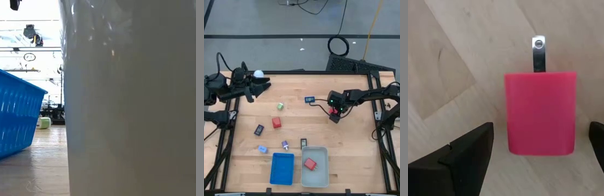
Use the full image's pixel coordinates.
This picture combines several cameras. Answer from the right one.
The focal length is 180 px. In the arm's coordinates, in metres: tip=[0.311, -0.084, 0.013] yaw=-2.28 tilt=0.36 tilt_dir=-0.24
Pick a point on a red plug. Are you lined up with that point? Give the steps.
Red plug: pixel (540, 113)
Where the gripper would land: (541, 128)
Gap right in the picture ~ 0.002 m
Gap up in the picture ~ 0.013 m
Picture right, in the arm's axes = (cos(yaw), sin(yaw)) = (cos(-2.28), sin(-2.28)) = (-0.651, -0.759)
Picture up, in the arm's axes = (-sin(yaw), cos(yaw)) = (0.759, -0.651)
Move = gap right * picture right + gap up * picture up = 0.002 * (-0.651, -0.759) + 0.013 * (0.759, -0.651) = (0.009, -0.010) m
Goal = tip + move = (0.311, -0.084) + (0.009, -0.010) = (0.320, -0.094) m
Length of the move = sqrt(0.009**2 + (-0.010)**2) = 0.013 m
Lined up (within 0.02 m)? 0.013 < 0.02, so yes
